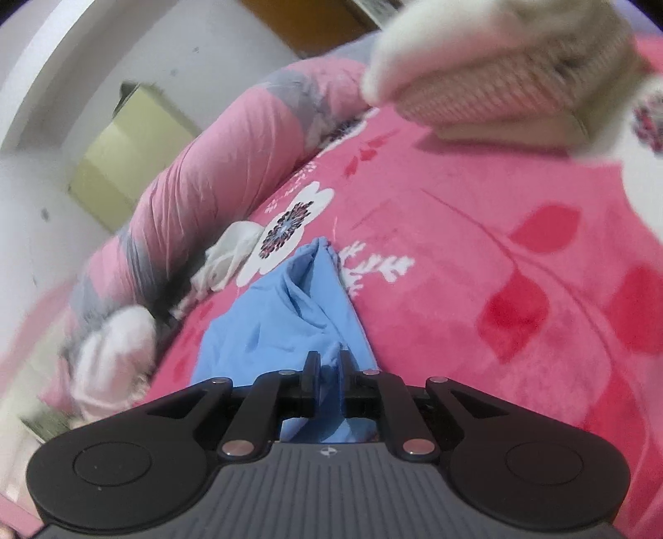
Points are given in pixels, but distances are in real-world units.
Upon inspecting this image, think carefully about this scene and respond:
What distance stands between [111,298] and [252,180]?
53.4 cm

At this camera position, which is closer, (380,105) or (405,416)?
(405,416)

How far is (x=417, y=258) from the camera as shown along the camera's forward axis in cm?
23.6

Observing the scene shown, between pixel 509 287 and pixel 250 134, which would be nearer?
pixel 509 287

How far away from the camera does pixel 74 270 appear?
1501mm

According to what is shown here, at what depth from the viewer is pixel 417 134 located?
44.5 centimetres

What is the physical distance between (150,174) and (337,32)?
1808 mm

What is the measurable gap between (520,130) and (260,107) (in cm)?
70.0

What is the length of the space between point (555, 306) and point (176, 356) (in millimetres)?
635

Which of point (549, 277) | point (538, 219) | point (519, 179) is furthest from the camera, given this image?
point (519, 179)

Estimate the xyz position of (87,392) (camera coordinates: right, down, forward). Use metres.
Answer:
(-0.569, 0.248, 0.531)

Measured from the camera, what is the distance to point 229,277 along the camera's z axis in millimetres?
610

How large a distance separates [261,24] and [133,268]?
2294 millimetres

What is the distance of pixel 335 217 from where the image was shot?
439 mm

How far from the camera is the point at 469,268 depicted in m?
0.189

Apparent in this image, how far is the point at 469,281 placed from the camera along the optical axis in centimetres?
18.2

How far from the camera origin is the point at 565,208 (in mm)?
153

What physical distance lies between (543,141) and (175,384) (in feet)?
1.979

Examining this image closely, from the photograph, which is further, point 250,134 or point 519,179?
point 250,134

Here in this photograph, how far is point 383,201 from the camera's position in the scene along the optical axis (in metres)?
0.362

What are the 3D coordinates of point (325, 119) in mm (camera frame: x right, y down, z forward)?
(-14, -478, 799)

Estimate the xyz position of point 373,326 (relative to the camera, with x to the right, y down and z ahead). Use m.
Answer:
(0.031, 0.029, 0.217)

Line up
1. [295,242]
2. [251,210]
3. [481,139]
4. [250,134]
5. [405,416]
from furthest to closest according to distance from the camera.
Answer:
[251,210] > [250,134] > [295,242] > [481,139] > [405,416]
